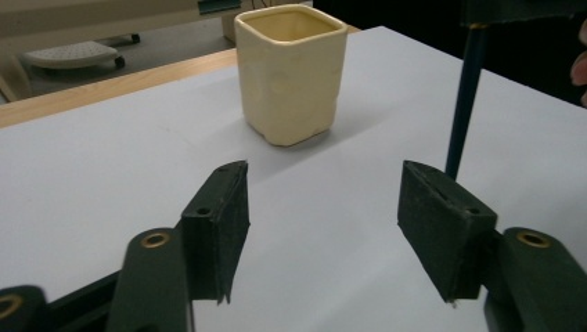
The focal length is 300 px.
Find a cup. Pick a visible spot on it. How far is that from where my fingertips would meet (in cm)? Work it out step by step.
Where the fingertips would meet: pixel (321, 183), depth ≈ 11.2 cm
Cup: pixel (285, 69), depth ≈ 23.7 cm
Forward = object depth − fingertip depth = 23.7 − 11.2 = 12.5 cm
Right of the fingertips ≈ -1.6 cm
Down from the fingertips ≈ -8.2 cm
Distance = √(forward² + right² + down²) = √(12.5² + (-1.6)² + (-8.2)²) = 15.0 cm
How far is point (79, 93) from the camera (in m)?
0.40
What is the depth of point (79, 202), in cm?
24.8
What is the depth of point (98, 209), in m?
0.24
